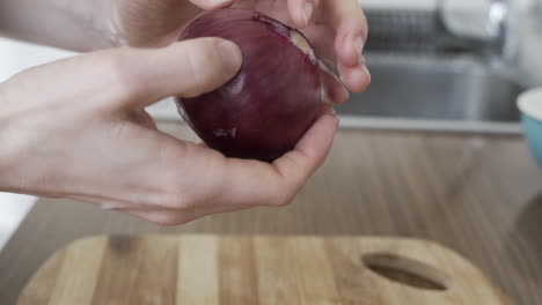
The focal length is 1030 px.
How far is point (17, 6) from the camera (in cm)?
69.7
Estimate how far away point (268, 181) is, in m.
0.521
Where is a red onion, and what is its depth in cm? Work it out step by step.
Position in the image: (256, 87)
Opposite edges: (255, 158), (257, 12)
Size in the image = √((257 − 255)² + (158 − 12)²) = 146 px
Real size ≈ 7.8 cm
Depth = focal length × real size ÷ size in the image = 1030 × 7.8 ÷ 146 = 55.0 cm
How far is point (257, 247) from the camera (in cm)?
71.2
